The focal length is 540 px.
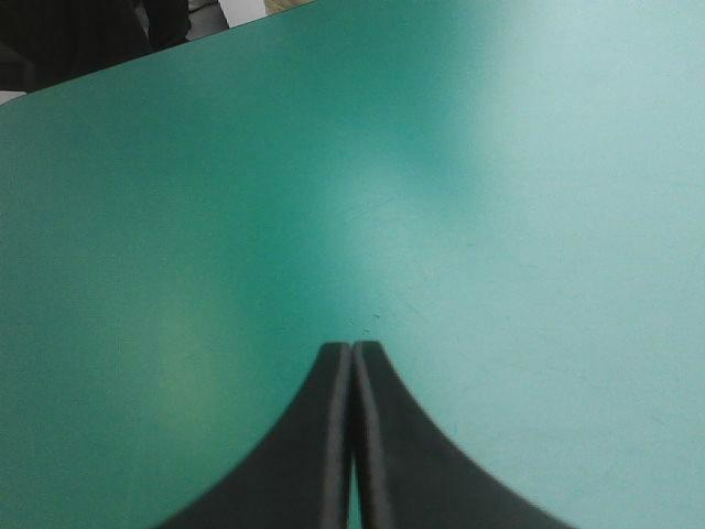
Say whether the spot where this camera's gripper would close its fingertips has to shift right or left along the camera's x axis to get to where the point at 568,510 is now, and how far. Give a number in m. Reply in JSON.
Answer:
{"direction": "right", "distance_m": 0.115}

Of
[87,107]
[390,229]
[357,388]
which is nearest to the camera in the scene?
[357,388]

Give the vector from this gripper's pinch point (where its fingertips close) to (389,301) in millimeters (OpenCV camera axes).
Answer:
(28, 14, 269)

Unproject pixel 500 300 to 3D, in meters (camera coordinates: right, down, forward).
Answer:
(0.104, 0.043, 0.372)

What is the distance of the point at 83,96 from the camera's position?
24.95 inches

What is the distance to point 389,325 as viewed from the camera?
37.8 centimetres

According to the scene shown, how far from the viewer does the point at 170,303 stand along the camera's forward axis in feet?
1.411

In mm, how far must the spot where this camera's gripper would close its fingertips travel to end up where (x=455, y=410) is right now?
236

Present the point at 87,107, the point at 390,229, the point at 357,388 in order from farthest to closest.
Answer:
1. the point at 87,107
2. the point at 390,229
3. the point at 357,388

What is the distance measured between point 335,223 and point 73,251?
0.239m

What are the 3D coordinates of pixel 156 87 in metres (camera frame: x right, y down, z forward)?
(-0.213, -0.167, 0.612)

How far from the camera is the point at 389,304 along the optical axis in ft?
1.272

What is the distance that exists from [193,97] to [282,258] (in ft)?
0.831

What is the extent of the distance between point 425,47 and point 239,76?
0.200 m

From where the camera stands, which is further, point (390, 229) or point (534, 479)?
point (390, 229)

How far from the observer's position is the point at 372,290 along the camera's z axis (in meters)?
0.397

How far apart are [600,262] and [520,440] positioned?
13.5 centimetres

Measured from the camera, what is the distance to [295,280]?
0.417 m

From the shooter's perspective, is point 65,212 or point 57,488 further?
point 65,212

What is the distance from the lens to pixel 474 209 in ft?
1.380

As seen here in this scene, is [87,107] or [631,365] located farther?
[87,107]

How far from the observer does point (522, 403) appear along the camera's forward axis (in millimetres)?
329

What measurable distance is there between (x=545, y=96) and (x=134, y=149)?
15.62 inches

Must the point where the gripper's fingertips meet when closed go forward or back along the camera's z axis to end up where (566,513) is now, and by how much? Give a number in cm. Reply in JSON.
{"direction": "forward", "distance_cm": 17.1}

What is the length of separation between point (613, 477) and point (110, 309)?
14.55 inches

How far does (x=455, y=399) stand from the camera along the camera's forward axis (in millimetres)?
338

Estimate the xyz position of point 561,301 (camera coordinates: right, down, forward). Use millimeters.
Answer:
(141, 42, 362)
